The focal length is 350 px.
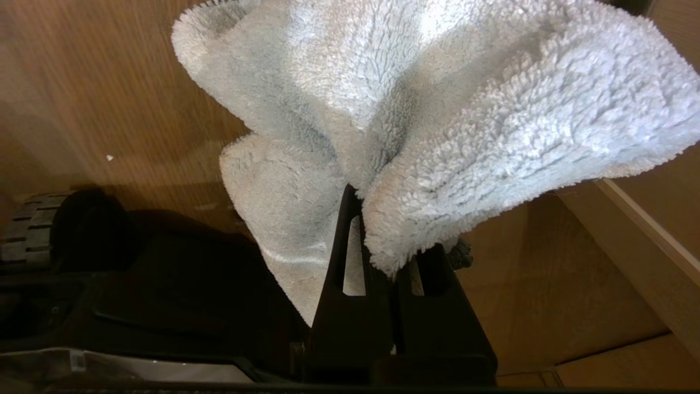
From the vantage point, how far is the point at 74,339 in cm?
28.1

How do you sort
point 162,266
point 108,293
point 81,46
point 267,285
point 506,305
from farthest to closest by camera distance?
point 506,305 → point 267,285 → point 162,266 → point 81,46 → point 108,293

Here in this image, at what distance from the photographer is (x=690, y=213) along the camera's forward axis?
1.017 feet

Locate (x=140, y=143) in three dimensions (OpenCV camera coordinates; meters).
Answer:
(-0.258, -0.062, 0.435)

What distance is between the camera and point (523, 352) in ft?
2.707

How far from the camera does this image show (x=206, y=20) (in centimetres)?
12.7

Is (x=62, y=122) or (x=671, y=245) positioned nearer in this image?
(x=671, y=245)

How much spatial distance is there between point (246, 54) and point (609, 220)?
0.438 metres

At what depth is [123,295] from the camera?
1.042 ft

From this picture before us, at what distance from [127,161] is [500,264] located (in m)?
0.680

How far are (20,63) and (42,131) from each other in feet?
0.264

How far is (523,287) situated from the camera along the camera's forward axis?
29.56 inches

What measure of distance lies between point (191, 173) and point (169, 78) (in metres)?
0.130

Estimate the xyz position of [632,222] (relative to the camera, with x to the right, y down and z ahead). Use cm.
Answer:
(29.7, 3.1, 35.9)

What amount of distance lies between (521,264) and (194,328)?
25.03 inches

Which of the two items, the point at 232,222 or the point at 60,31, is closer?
the point at 60,31

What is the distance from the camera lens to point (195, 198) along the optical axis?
49.8cm

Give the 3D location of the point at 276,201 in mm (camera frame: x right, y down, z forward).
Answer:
(-30, 3, 149)

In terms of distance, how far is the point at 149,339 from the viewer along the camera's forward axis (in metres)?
0.311

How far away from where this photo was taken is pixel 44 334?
28.8 centimetres

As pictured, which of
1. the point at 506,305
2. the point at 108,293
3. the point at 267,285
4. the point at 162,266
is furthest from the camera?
the point at 506,305

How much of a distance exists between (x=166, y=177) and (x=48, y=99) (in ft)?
0.484
